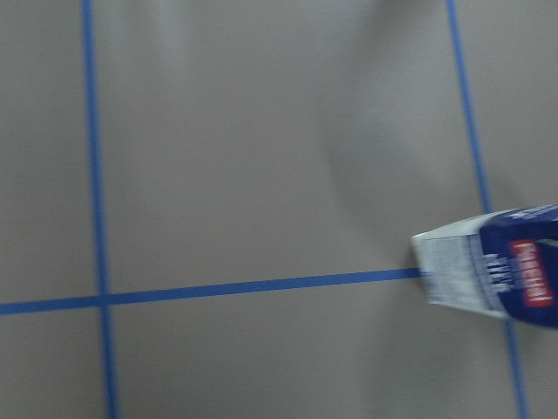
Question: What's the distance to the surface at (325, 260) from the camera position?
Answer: 40.6 cm

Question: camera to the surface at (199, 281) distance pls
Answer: 38.9 cm

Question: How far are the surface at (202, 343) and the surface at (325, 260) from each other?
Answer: 14.2 cm

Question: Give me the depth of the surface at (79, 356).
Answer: 36.9 cm

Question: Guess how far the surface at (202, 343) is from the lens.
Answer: 38.3 cm

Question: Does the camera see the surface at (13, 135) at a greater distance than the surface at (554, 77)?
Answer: no

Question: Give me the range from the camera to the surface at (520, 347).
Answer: 41.7 cm

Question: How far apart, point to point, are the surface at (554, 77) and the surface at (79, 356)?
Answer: 58.2 cm

